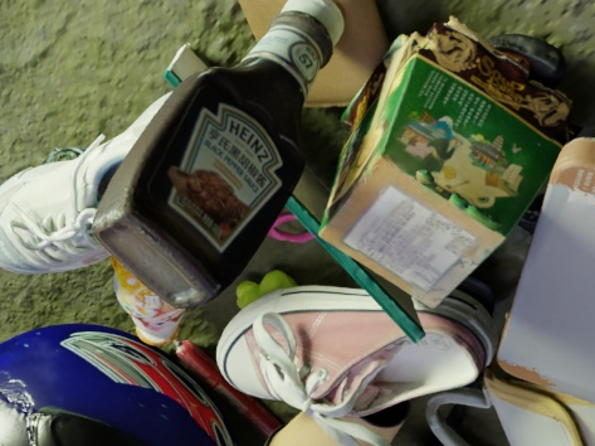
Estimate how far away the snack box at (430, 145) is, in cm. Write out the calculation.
Edge pixels: (525, 35), (369, 270)
Actual size ≈ 15.5 cm
Size in pixels = √((525 - 369)² + (270 - 35)²) = 282 px
Focal length ≈ 1150 px
Distance from the camera = focal length · actual size / size in pixels = 1150 · 15.5 / 282 = 63.2 cm
